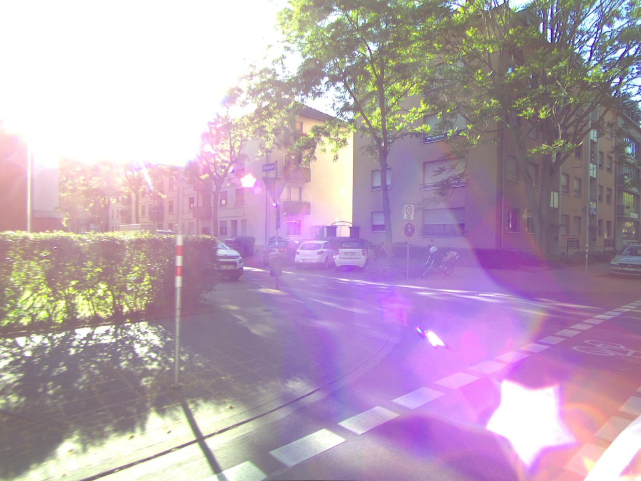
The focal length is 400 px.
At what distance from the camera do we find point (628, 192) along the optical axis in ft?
133

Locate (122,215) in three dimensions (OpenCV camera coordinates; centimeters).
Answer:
(-3157, -378, 6298)

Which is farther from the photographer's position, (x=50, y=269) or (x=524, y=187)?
(x=524, y=187)

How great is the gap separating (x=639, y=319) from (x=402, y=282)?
25.1 feet

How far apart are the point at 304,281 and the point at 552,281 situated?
8.73 meters

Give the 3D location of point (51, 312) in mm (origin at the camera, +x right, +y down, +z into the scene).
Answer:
(-4031, 1033, 5918)

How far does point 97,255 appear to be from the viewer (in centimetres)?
631

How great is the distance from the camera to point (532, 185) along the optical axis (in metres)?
24.5

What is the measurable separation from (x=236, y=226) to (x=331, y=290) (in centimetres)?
2879

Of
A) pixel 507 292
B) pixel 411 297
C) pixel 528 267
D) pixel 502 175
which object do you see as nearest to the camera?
pixel 411 297

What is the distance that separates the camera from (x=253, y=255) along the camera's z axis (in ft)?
98.2

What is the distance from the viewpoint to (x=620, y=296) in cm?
1076

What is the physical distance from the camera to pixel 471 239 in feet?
74.7

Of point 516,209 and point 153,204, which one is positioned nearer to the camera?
point 516,209

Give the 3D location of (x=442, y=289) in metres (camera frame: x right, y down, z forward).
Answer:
(3.68, 1.42, 12.05)

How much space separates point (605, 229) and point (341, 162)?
24.0 m

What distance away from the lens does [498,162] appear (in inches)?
853

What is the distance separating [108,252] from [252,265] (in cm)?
1601

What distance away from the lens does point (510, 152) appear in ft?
74.3

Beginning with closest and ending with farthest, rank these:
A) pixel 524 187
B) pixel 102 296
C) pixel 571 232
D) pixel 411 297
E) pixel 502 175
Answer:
pixel 102 296
pixel 411 297
pixel 502 175
pixel 524 187
pixel 571 232

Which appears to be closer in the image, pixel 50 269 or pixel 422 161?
pixel 50 269

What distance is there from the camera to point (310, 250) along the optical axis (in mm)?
20062

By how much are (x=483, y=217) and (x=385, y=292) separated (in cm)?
1377
